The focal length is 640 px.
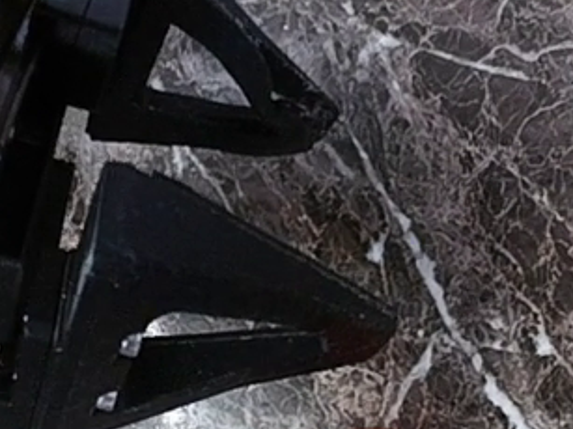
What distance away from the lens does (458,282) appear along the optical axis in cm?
22.8

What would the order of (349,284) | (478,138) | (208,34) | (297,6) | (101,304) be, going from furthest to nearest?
(297,6) → (478,138) → (208,34) → (349,284) → (101,304)

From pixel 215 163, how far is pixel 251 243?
151mm

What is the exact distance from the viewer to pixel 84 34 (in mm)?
122

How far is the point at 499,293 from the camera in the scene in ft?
0.734

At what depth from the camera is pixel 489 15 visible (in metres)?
0.253

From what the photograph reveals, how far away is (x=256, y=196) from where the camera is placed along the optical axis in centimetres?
25.1

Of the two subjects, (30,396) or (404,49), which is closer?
(30,396)

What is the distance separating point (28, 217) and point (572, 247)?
191 mm

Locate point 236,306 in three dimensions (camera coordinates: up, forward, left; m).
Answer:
(-0.016, 0.110, 0.009)

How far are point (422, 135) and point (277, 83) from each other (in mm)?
81

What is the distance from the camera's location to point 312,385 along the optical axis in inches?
8.99

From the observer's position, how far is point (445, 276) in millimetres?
229

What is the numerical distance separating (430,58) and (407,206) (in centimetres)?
6.4

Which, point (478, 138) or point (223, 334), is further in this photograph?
point (478, 138)

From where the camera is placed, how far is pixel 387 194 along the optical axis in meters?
0.241

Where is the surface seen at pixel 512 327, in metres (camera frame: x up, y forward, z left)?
(-0.041, 0.220, -0.082)

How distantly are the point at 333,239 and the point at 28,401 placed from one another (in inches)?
5.86

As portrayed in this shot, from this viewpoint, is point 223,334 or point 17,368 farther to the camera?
point 223,334

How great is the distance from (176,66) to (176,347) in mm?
169

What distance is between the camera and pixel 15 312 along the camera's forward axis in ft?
0.349

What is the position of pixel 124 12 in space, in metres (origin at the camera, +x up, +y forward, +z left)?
(0.043, 0.128, 0.035)

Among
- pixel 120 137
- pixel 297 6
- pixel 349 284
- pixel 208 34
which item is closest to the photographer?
pixel 349 284
